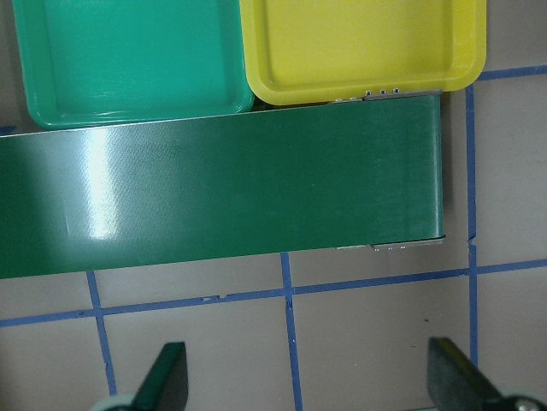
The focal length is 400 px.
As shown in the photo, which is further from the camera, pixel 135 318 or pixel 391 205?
pixel 135 318

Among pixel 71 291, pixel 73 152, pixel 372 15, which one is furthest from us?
pixel 71 291

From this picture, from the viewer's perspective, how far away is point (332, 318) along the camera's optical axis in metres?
0.521

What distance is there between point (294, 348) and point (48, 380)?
334mm

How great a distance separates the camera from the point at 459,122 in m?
0.478

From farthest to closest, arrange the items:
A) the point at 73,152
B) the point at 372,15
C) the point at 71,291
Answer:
the point at 71,291, the point at 372,15, the point at 73,152

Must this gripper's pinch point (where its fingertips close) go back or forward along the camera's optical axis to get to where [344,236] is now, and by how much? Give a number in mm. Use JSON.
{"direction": "forward", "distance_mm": 265}

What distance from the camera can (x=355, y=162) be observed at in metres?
0.415

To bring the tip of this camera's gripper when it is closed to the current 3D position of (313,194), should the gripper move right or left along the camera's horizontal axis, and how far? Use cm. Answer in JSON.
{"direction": "right", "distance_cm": 2.8}

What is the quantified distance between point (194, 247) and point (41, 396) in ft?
1.096

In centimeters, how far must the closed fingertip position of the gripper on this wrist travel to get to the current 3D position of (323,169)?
27.6

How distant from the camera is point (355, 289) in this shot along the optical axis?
515 millimetres

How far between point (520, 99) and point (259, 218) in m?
0.344

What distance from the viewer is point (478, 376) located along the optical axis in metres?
0.116

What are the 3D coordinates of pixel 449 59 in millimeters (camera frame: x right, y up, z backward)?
(203, 170, -461)

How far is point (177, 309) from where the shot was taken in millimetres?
515

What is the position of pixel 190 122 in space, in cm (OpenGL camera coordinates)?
(-8.6, 8.4, -40.4)

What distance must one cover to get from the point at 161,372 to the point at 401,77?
431 mm

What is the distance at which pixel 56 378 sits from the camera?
531mm

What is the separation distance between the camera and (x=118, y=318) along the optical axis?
20.31 inches

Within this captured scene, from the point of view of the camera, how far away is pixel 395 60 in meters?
0.464

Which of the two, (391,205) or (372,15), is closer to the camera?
(391,205)

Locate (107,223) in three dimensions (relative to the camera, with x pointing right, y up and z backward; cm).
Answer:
(-17.7, -1.9, -42.0)

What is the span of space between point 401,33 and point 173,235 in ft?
1.132

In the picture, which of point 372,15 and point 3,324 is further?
point 3,324

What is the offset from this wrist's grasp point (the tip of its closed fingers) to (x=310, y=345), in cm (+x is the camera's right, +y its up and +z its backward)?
(3.5, -12.8, -36.7)

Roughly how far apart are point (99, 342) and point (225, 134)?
1.084 feet
